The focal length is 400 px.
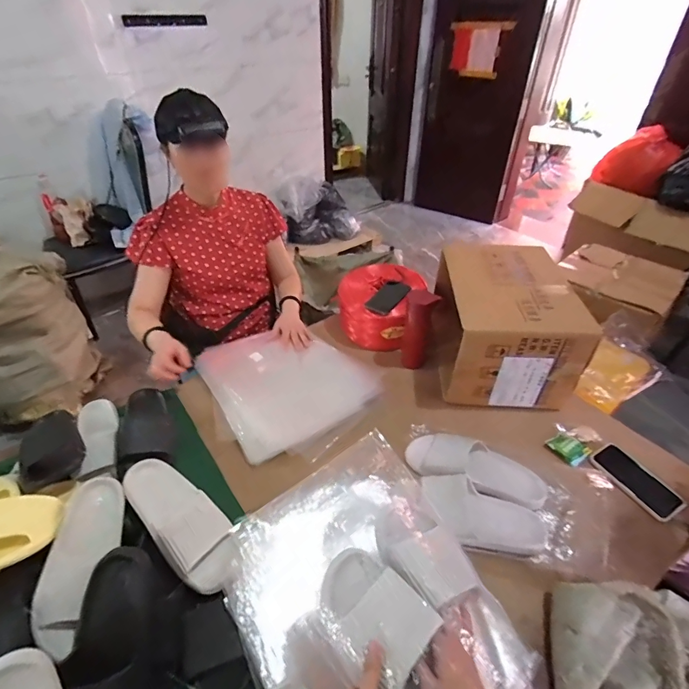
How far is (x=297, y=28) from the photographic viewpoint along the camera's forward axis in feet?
6.741

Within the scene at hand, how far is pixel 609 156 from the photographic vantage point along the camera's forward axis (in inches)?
74.59

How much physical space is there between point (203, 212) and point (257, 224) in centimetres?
15.7

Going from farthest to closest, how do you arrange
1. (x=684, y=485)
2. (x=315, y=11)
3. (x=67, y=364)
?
(x=315, y=11) → (x=67, y=364) → (x=684, y=485)

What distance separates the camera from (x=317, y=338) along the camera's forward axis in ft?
3.681

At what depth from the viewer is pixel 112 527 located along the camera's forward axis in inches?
25.62

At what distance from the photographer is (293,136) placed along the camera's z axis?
239.4cm

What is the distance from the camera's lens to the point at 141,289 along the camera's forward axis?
111.0 cm

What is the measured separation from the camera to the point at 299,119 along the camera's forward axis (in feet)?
7.679

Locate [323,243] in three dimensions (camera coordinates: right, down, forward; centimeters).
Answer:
(-12.9, -62.6, 244.6)

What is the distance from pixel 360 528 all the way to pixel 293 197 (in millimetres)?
2050

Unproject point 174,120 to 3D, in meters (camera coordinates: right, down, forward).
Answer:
(-0.416, -0.548, 0.969)

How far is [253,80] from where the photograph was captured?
7.025 ft

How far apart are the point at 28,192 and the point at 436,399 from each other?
209.0cm

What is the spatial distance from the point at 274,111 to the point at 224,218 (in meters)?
1.524

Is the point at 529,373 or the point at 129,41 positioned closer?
the point at 529,373

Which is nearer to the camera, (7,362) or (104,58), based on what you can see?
(7,362)

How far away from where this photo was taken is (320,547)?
69.5 cm

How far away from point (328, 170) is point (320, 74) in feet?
1.684

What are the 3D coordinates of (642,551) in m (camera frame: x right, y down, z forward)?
(0.553, 0.384, 0.736)

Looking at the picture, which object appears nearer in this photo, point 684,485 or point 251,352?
point 684,485

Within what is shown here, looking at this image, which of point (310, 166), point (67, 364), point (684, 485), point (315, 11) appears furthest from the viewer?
point (310, 166)

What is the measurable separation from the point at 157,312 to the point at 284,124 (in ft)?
5.699
